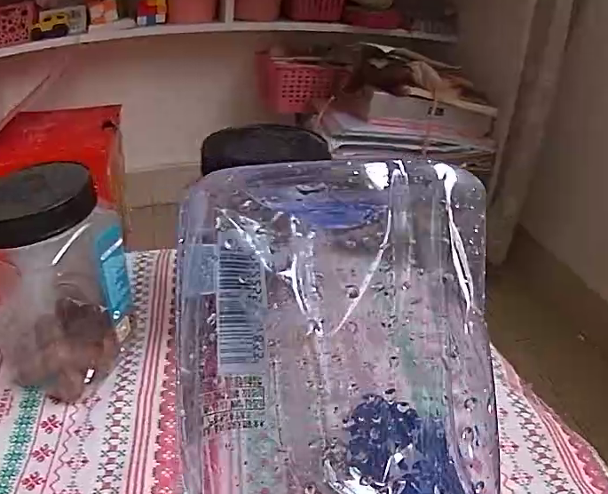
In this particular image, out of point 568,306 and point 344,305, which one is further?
point 568,306

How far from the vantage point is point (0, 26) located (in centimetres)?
87.9

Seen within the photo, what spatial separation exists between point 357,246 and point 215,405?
42 millimetres

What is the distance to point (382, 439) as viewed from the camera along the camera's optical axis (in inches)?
3.88

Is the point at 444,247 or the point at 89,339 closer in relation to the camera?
the point at 444,247

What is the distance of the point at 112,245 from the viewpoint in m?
0.383

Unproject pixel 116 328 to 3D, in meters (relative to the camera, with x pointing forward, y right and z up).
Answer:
(0.408, -0.147, -0.058)

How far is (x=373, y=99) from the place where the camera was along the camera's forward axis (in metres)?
0.921

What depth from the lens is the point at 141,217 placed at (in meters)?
1.259

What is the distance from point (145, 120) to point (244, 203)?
1177mm

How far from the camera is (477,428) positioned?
0.102 m

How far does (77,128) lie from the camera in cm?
95.0

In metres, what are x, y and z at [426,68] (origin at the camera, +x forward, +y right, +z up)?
(0.929, 0.208, 0.326)

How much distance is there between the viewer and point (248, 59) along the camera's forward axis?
119.4 cm

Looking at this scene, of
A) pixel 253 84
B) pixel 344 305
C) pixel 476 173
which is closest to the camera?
pixel 344 305

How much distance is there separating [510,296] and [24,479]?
0.926 metres

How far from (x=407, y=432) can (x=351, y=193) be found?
0.161 ft

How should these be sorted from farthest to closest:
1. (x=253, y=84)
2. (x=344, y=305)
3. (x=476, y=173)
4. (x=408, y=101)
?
(x=253, y=84)
(x=476, y=173)
(x=408, y=101)
(x=344, y=305)

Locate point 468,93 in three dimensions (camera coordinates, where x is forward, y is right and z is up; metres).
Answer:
(0.982, 0.299, 0.302)

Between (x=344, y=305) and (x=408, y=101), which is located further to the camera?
(x=408, y=101)

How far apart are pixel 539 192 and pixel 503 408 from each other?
30.96 inches

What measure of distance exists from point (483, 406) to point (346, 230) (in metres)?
0.045

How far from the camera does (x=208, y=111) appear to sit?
1.234 m
